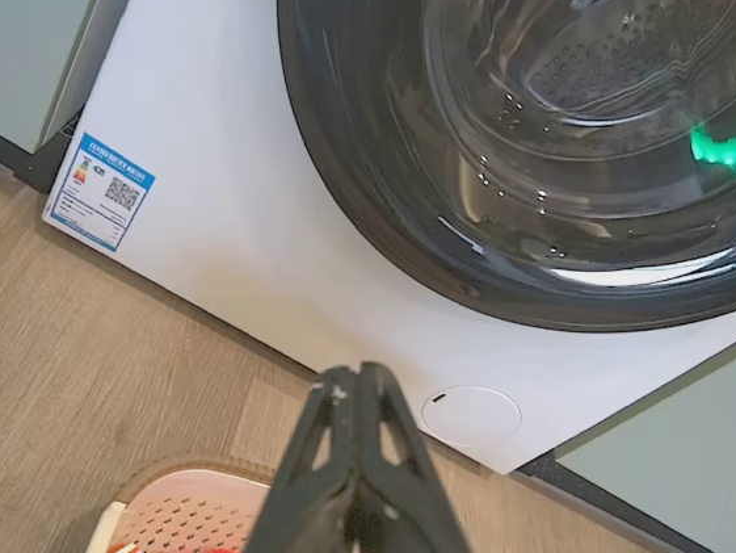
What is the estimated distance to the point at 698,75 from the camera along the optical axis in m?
0.474

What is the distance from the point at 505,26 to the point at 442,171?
4.49 inches

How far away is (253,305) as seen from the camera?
656 millimetres

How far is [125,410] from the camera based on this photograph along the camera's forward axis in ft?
1.908

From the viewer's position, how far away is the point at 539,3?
0.459 metres

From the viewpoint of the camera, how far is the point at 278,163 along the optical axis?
541 mm

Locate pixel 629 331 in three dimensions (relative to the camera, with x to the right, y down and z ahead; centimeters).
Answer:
(23.1, 4.9, 56.4)

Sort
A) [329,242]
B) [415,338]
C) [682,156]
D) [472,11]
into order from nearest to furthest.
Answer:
[472,11] < [682,156] < [329,242] < [415,338]

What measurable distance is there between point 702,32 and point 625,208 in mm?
140

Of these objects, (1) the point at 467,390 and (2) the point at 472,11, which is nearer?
(2) the point at 472,11

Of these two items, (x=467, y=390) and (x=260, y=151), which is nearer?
(x=260, y=151)

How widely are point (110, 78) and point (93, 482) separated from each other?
0.329 m

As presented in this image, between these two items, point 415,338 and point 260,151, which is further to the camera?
point 415,338

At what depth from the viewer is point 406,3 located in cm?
44.5

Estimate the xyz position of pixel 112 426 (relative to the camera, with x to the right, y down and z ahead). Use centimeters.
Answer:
(-22.7, 13.3, 56.4)

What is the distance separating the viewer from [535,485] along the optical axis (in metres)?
0.877

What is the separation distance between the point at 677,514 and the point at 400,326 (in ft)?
1.675

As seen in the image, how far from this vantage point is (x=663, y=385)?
2.165 feet

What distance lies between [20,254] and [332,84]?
0.364m

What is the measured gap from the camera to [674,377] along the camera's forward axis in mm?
649

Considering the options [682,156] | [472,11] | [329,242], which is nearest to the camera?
[472,11]

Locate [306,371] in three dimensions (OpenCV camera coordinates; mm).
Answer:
(-72, 110, 742)

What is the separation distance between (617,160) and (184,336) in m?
0.449
